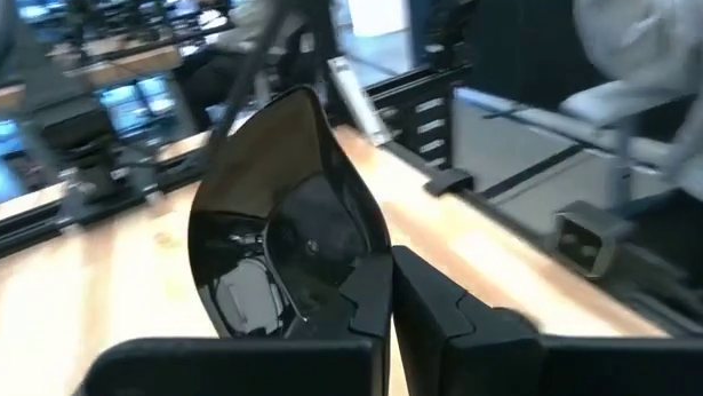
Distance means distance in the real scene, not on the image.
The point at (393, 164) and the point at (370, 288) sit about 430 millimetres from each other.
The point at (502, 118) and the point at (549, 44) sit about 498 millimetres from each other.
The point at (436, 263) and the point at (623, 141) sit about 671 millimetres from each other.
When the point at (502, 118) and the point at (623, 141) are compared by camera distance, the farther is the point at (502, 118).
